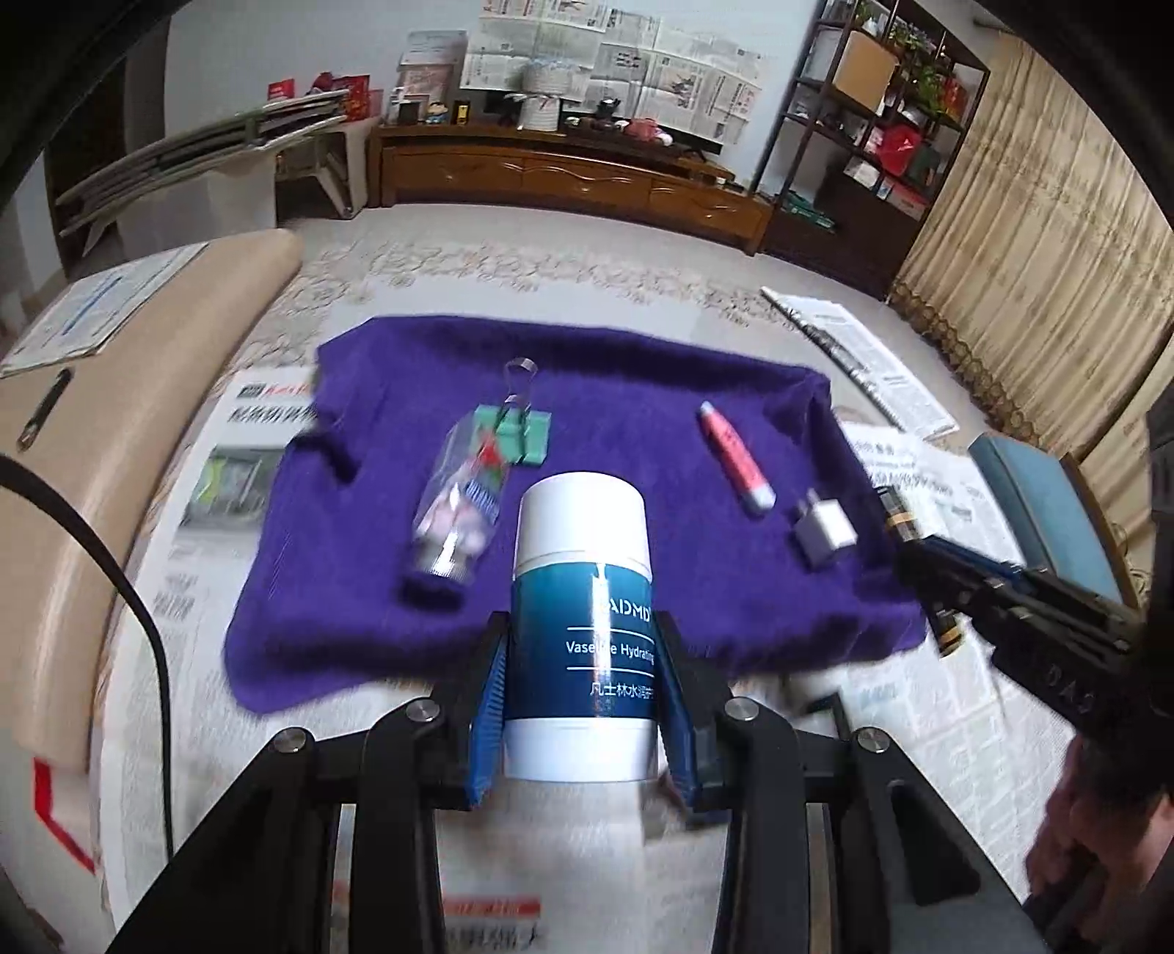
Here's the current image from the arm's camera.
Report the point-to-point distance between the newspaper near (878, 372) and the purple towel near (328, 617). In centimetres, please. Answer in a sentence.
The newspaper near (878, 372) and the purple towel near (328, 617) are 58.8 centimeters apart.

How far away from the viewer does the newspaper near (878, 372) sit in centimetres? Answer in a sentence.
The image puts the newspaper near (878, 372) at a depth of 44.6 centimeters.

How far apart, point to point, are the green binder clip near (523, 432) and the white cylinder near (580, 671) in centimetres? Answer in a sentence.
The green binder clip near (523, 432) and the white cylinder near (580, 671) are 17.2 centimeters apart.

The white cylinder near (580, 671) less wide than 1 centimeter? Write 1 for yes and 0 for no.
0

